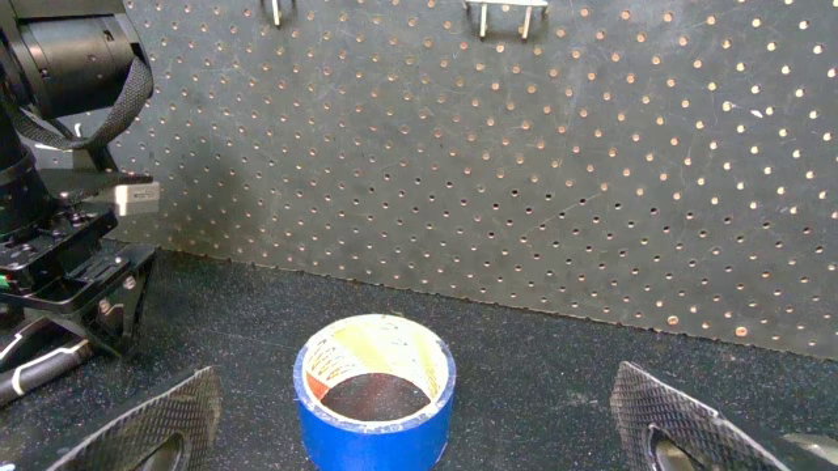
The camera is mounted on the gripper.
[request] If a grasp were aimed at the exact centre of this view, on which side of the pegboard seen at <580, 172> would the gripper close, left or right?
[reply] left
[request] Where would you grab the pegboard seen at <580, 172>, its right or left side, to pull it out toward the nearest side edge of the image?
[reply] right
